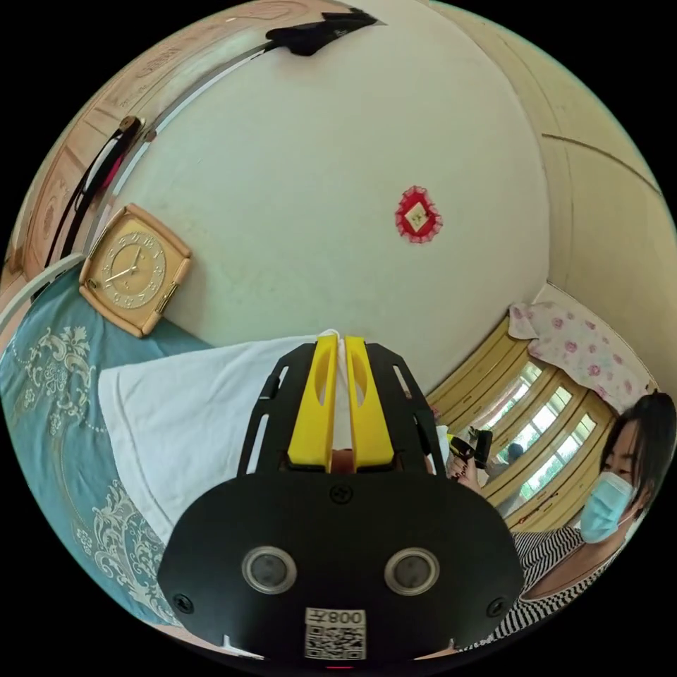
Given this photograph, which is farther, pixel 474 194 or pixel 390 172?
pixel 474 194

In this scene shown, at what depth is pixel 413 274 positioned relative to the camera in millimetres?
1077

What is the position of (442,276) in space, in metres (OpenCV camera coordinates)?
(0.659, -0.451, 1.148)

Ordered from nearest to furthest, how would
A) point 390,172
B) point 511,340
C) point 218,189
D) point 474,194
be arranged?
point 218,189
point 390,172
point 474,194
point 511,340

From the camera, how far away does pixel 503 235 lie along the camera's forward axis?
1.080 meters

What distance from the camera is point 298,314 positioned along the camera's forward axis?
39.28 inches

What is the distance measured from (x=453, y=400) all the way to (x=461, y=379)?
0.843ft

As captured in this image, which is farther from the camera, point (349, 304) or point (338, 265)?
point (349, 304)

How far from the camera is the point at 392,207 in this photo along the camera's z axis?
79.8 cm

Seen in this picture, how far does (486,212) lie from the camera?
926mm

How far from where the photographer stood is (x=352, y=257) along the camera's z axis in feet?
2.963

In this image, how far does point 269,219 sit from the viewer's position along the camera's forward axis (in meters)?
0.676

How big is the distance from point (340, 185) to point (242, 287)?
2.026 ft

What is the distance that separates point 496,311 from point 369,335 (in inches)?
59.58

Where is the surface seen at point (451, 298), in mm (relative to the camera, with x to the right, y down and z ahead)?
(817, -345, 1311)

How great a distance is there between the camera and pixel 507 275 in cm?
138.1

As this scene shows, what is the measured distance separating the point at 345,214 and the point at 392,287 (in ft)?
1.613

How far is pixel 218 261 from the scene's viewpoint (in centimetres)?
69.5

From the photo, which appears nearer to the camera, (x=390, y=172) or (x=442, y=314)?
(x=390, y=172)

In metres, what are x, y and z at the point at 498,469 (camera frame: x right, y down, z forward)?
(1.479, 1.170, 1.280)

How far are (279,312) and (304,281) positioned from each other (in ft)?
0.653

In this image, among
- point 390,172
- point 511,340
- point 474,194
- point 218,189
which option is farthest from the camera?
point 511,340

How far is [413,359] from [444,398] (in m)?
0.761
